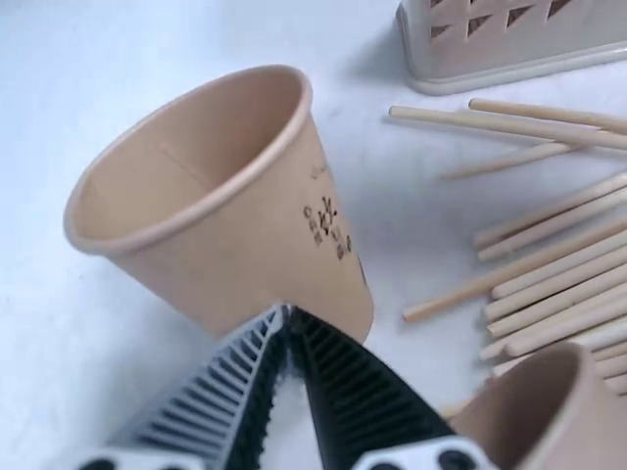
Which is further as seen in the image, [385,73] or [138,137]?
[385,73]

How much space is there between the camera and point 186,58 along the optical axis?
225mm

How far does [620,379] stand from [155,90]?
0.736 feet

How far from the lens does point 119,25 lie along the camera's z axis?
245 mm

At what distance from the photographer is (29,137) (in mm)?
232

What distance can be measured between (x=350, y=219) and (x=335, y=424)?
0.098m

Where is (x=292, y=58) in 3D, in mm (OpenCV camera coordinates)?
(-5, -80, 208)

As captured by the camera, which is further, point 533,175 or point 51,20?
point 51,20

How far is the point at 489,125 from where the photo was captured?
174 mm

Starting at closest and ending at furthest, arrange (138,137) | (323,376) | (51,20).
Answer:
1. (323,376)
2. (138,137)
3. (51,20)

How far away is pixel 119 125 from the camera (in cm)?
22.0

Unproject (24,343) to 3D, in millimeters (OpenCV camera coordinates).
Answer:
(-117, 47, 187)

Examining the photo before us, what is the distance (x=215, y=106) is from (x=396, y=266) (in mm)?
85

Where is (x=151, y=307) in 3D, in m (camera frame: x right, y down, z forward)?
(-0.061, 0.032, 0.180)

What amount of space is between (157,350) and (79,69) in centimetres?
16.3

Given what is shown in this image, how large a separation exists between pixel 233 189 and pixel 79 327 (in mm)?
132

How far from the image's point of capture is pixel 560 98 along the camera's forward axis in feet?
0.564

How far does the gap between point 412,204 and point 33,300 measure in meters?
0.165

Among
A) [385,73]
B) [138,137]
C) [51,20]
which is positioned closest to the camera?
[138,137]

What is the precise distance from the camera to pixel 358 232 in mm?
172

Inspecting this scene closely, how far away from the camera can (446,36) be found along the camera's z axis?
166mm

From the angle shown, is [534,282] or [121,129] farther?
[121,129]

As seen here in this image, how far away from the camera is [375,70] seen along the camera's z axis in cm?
19.5
